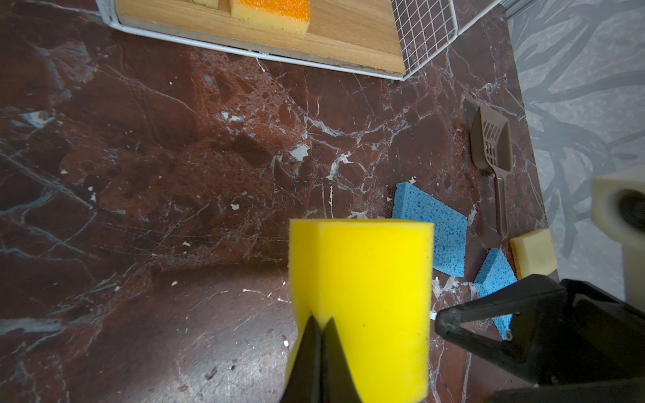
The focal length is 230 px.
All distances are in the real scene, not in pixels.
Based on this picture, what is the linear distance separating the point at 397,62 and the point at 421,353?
305mm

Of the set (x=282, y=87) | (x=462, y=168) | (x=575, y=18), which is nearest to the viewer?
(x=282, y=87)

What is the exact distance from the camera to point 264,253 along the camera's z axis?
191 mm

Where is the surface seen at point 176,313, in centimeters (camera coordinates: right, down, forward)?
(-10.0, 7.4, 15.7)

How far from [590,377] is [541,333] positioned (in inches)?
1.09

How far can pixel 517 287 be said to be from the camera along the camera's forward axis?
0.15 m

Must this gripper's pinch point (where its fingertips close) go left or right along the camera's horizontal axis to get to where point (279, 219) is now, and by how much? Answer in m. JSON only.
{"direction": "left", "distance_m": 0.036}

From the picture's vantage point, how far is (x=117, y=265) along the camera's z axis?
146 millimetres

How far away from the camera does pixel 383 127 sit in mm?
282

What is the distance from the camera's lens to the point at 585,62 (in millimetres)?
479

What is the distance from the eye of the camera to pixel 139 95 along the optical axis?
0.541ft

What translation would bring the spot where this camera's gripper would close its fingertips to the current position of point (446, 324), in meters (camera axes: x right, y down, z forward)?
(0.084, 0.026, 0.056)

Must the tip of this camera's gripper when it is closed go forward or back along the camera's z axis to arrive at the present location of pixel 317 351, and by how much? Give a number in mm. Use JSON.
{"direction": "back", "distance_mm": 22}

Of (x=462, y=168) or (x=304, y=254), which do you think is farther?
(x=462, y=168)

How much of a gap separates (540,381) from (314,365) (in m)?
0.19

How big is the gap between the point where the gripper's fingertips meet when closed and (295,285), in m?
0.02

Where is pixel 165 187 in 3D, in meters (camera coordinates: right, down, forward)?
(-0.113, -0.009, 0.164)

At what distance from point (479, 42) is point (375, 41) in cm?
31.8

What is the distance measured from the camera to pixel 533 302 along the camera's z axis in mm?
144

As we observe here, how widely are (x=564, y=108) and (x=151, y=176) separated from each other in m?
0.77

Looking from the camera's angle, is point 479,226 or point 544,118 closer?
point 479,226

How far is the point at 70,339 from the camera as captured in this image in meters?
0.13

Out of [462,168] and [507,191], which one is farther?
[507,191]

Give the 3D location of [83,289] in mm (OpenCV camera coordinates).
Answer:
(-144, 51, 137)

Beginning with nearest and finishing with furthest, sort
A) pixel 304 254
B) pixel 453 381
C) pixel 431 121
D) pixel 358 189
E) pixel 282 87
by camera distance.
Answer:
pixel 304 254 → pixel 282 87 → pixel 358 189 → pixel 453 381 → pixel 431 121

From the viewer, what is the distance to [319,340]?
0.254 feet

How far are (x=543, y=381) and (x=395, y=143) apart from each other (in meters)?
0.23
